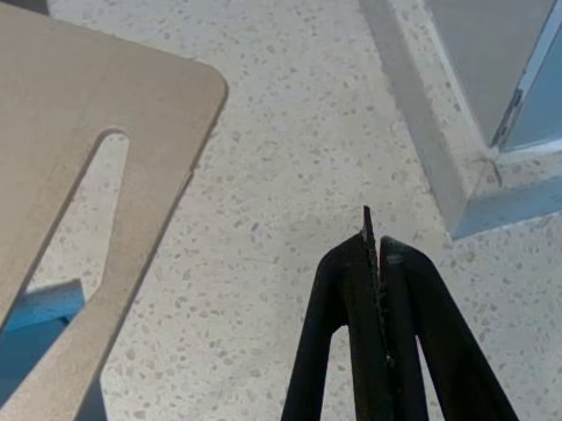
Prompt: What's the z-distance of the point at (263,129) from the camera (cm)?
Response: approx. 38.3 centimeters

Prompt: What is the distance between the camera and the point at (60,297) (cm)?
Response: approx. 33.9 centimeters

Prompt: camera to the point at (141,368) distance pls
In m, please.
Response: approx. 0.326 meters

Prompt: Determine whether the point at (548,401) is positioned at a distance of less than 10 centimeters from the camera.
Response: no

